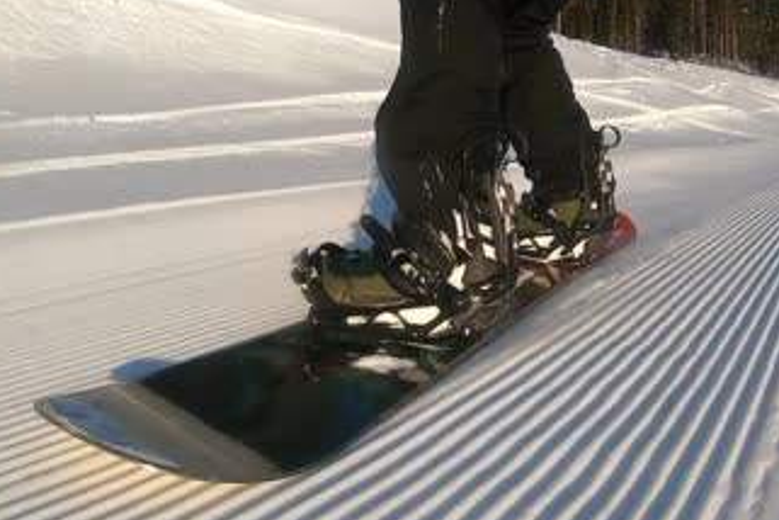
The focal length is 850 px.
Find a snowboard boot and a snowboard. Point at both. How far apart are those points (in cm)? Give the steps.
Snowboard boot: at (423, 258), depth ≈ 123.0 cm
Snowboard: at (285, 390), depth ≈ 120.5 cm
Gap in the image plane ≈ 26.9 cm
Depth gap = 123.0 - 120.5 = 2.5 cm
Total distance = √(gap in the image plane² + depth gap²) = √(26.9² + 2.5²) = 27.0 cm
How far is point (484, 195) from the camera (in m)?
1.239
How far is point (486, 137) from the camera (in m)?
1.234
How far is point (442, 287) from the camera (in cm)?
122.9
